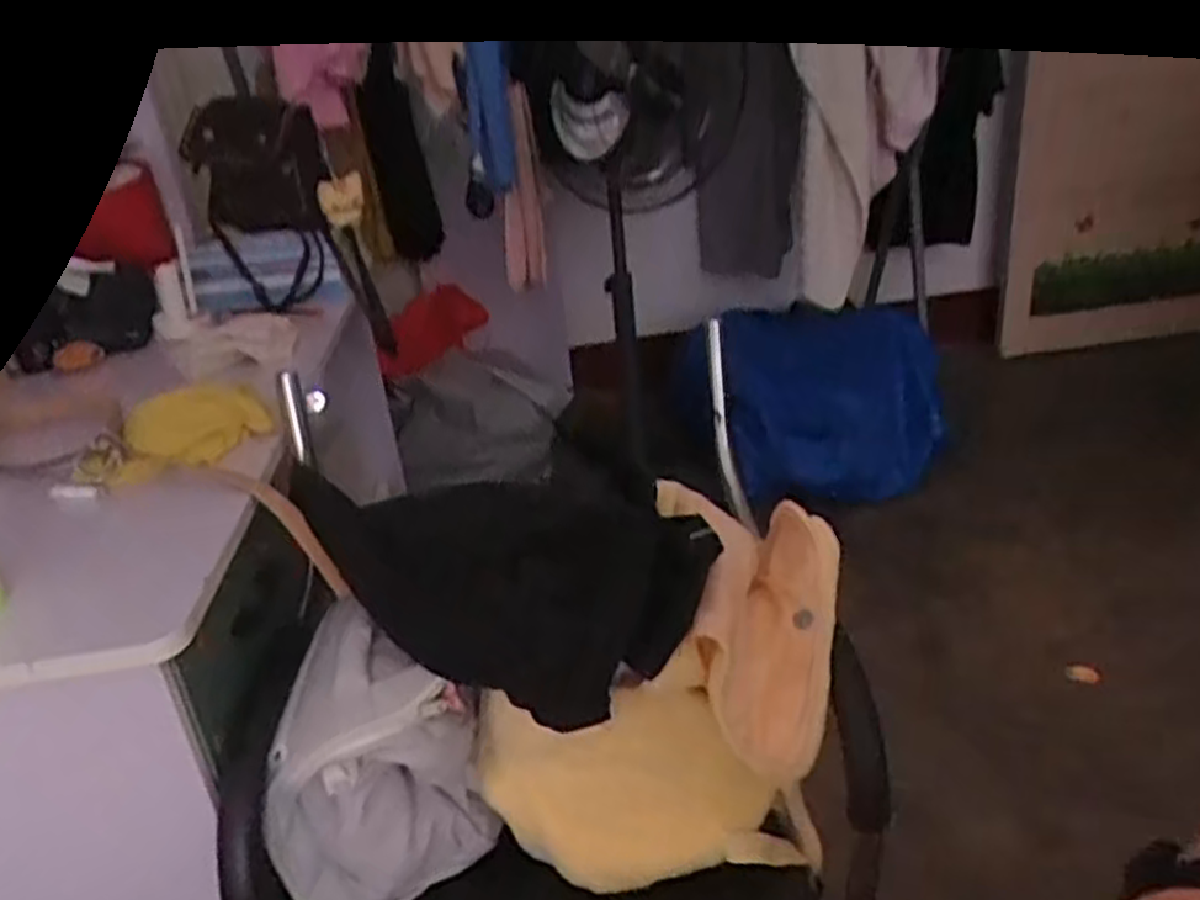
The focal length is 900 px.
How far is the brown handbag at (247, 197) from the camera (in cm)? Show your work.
Endpoints: (223, 95), (310, 297)
Actual size: about 35.2 cm
Apparent size = sqrt((310 - 223)^2 + (297 - 95)^2) = 220 px
Depth = focal length * actual size / apparent size = 900 * 35.2 / 220 = 144.0 cm
